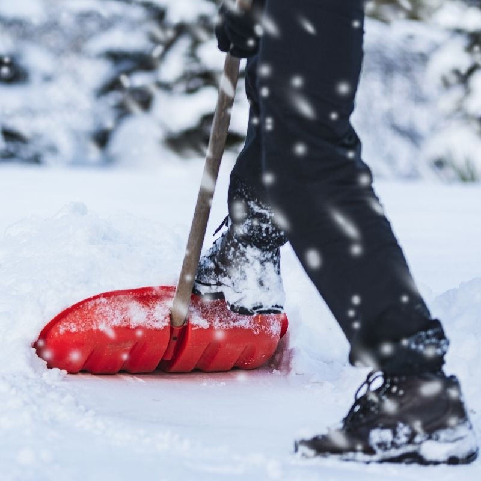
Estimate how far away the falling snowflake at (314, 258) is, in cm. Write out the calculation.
Endpoints: (313, 248), (313, 269)
True span ~ 3.4 cm
Apparent span = 269 - 248 = 21 px
Focal length ~ 2120 px
Depth = focal length * true span / apparent span = 2120 * 3.4 / 21 = 343.2 cm
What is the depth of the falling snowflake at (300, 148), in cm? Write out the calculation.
Endpoints: (300, 142), (300, 156)
True span ~ 2.3 cm
Apparent span = 156 - 142 = 14 px
Depth = focal length * true span / apparent span = 2120 * 2.3 / 14 = 348.3 cm
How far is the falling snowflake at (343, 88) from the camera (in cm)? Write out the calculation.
Endpoints: (343, 80), (343, 95)
True span ~ 2.5 cm
Apparent span = 95 - 80 = 15 px
Depth = focal length * true span / apparent span = 2120 * 2.5 / 15 = 353.3 cm
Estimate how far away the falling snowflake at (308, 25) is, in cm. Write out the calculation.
Endpoints: (300, 17), (314, 35)
True span ~ 3.8 cm
Apparent span = sqrt((314 - 300)**2 + (35 - 17)**2) = 23 px
Depth = focal length * true span / apparent span = 2120 * 3.8 / 23 = 350.3 cm
